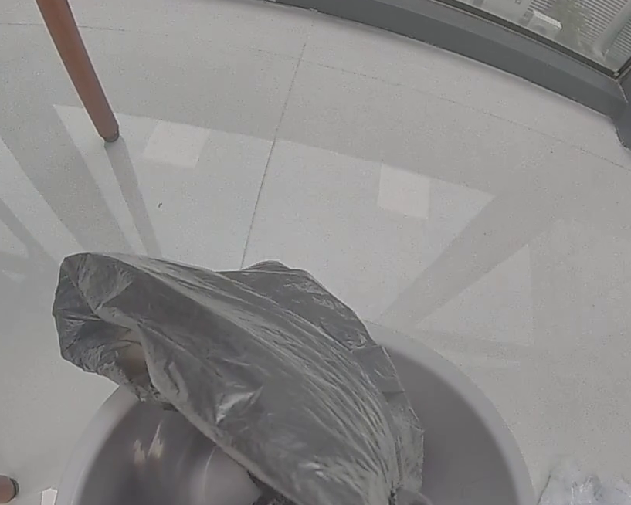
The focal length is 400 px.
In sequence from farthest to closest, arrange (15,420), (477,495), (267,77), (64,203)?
(267,77) → (64,203) → (15,420) → (477,495)

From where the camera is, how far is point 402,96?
604mm

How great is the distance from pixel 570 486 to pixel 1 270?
0.696 meters

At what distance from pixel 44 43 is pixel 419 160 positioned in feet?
2.051

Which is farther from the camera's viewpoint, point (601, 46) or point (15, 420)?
point (601, 46)

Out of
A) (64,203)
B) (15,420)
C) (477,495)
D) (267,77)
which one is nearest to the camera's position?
(477,495)

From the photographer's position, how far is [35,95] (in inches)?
20.15

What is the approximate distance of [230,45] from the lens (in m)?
0.598

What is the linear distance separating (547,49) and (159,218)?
76.4 centimetres

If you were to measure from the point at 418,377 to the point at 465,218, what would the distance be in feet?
1.271

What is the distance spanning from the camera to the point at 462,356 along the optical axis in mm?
438

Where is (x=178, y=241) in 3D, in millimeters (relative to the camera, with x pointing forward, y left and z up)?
(451, 155, 14)

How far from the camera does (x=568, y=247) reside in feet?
1.744

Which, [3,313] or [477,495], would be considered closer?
[477,495]

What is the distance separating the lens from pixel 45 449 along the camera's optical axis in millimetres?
337

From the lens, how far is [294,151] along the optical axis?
0.525 metres

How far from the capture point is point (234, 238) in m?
0.462

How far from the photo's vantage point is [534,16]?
65.3 centimetres

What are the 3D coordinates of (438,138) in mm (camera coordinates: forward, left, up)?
(576, -180, 173)

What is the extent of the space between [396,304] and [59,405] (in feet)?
1.243

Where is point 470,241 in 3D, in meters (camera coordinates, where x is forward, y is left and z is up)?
(0.507, -0.204, 0.017)

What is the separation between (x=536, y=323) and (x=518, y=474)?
14.45 inches

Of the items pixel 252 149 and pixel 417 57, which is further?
pixel 417 57
